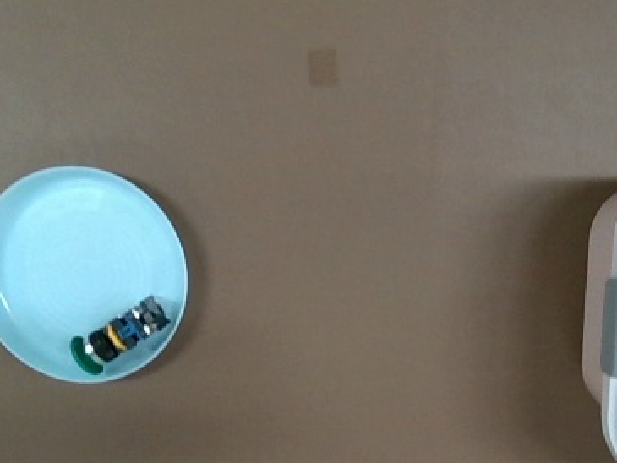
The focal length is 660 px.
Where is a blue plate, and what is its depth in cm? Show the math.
Position in the image: (71, 245)
Endpoints: (0, 195), (158, 353)
Apparent span = sqrt((158 - 0)^2 + (353 - 195)^2) = 223 px
Actual span: about 18.8 cm
Distance from the camera = focal length * actual span / apparent span = 660 * 18.8 / 223 = 55.6 cm
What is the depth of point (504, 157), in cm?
55.4
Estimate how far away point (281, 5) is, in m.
0.536
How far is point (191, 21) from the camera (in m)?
0.539
